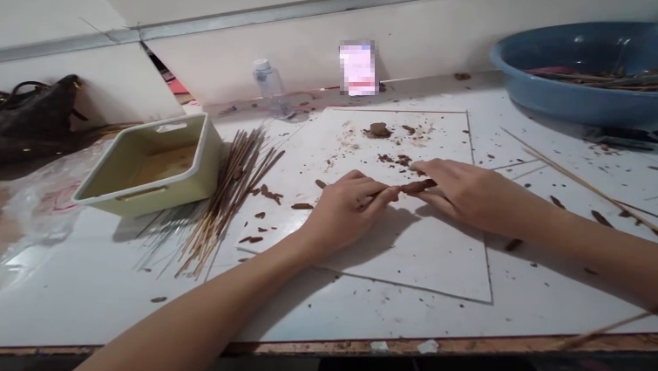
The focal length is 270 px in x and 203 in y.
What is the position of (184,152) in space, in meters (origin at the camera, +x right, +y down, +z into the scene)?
(-0.327, -0.102, 0.613)

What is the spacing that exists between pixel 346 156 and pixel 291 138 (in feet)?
0.53

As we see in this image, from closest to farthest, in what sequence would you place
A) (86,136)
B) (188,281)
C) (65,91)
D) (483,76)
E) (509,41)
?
(188,281)
(509,41)
(483,76)
(65,91)
(86,136)

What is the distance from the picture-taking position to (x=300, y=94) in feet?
2.44

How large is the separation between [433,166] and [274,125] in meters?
0.44

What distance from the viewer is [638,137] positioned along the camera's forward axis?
16.08 inches

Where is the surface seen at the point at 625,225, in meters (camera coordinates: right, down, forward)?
(0.368, 0.063, 0.346)

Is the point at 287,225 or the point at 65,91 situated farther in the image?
the point at 65,91

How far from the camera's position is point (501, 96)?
56.4 cm

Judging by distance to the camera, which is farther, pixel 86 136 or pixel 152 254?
pixel 86 136

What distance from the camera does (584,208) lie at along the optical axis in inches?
14.40

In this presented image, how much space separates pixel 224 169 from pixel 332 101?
1.164ft

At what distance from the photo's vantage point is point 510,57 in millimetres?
561

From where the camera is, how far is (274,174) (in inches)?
19.94

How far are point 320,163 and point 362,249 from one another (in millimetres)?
212

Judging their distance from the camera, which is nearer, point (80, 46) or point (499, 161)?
point (499, 161)

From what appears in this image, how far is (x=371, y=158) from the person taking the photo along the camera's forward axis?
485 mm

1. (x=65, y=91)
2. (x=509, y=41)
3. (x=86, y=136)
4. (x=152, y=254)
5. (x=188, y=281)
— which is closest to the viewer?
(x=188, y=281)

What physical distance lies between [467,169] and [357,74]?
1.581 ft

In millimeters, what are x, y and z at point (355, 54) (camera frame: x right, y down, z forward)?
(67, -432, 600)

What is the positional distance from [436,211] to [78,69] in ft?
3.29

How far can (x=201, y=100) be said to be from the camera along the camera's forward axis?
2.614ft

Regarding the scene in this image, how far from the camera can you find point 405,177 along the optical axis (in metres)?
0.44
